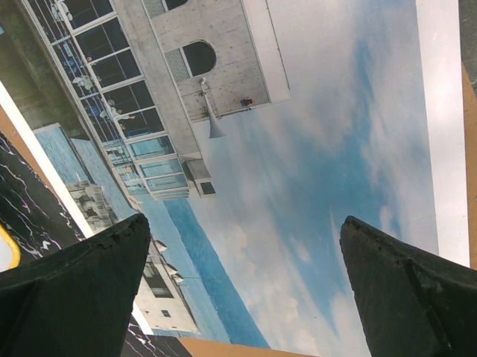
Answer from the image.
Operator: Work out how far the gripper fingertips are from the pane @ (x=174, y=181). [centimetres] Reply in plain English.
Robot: About 9.2 centimetres from the pane @ (x=174, y=181).
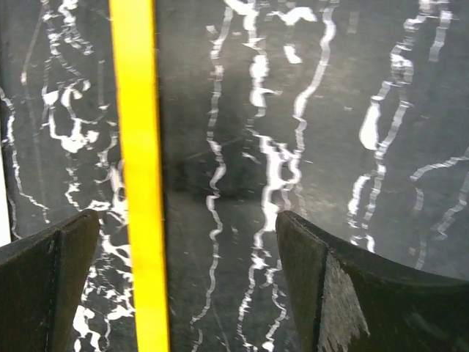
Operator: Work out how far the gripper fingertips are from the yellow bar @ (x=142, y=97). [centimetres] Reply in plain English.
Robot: About 7.5 centimetres from the yellow bar.
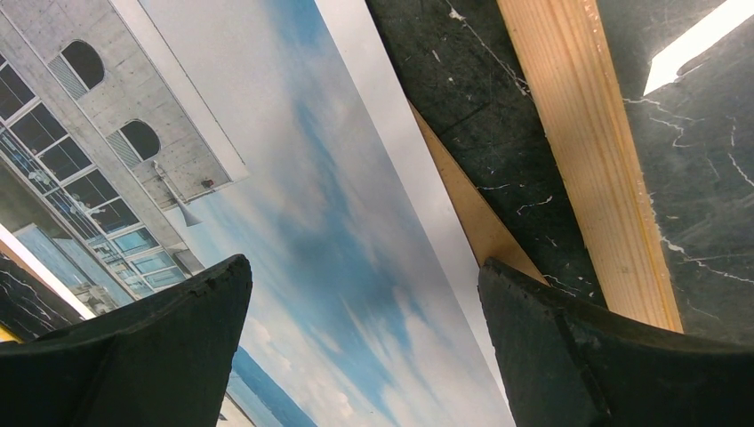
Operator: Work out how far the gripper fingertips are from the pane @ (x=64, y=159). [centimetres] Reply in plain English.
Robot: About 16.6 centimetres from the pane @ (x=64, y=159).
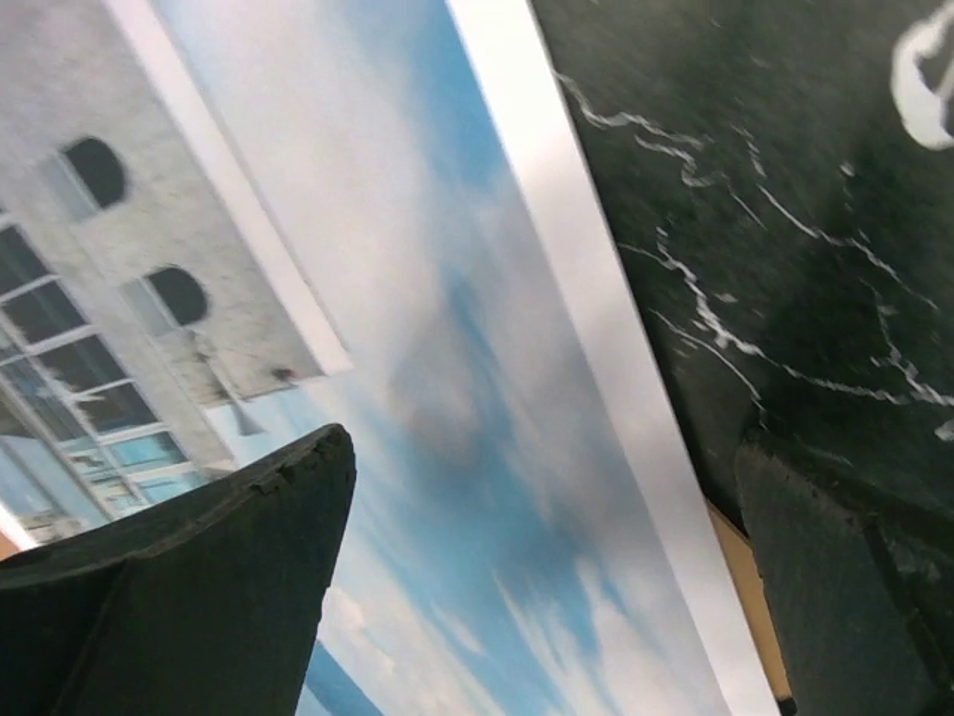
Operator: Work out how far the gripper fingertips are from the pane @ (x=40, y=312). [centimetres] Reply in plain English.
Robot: About 16.5 centimetres from the pane @ (x=40, y=312).
